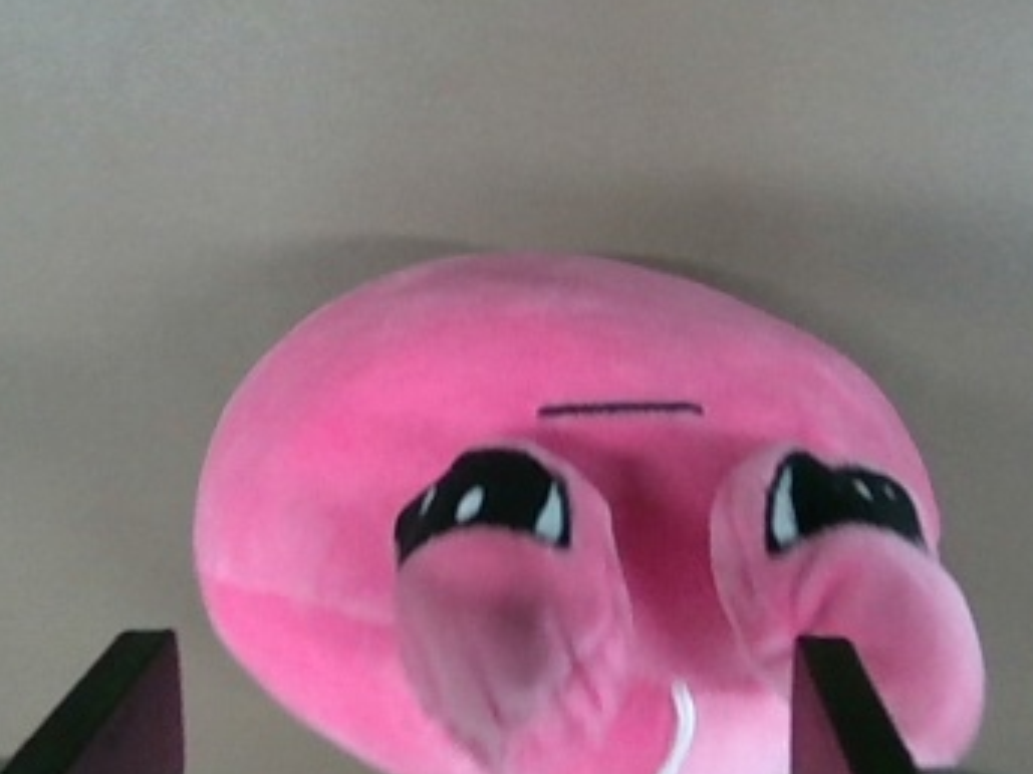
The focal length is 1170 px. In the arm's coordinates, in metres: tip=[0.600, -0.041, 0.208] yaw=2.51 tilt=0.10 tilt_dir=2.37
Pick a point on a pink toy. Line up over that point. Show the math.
Pink toy: at (531, 516)
Going straight down, the gripper lands at: (477, 621)
Error right in the image ≈ 0.011 m
Error up in the image ≈ 0.014 m
Image right, in the arm's axes = (cos(yaw), sin(yaw)) = (cos(2.51), sin(2.51)) = (-0.807, 0.590)
Image up, in the arm's axes = (-sin(yaw), cos(yaw)) = (-0.590, -0.807)
Move = error right × image right + error up × image up = 0.011 × (-0.807, 0.590) + 0.014 × (-0.590, -0.807) = (-0.017, -0.005) m
New position = tip + move = (0.600, -0.041) + (-0.017, -0.005) = (0.583, -0.046) m
Distance to move = √((-0.017)² + (-0.005)²) = 0.018 m
Lined up before the move (within 0.02 m)? 0.018 < 0.02, so yes
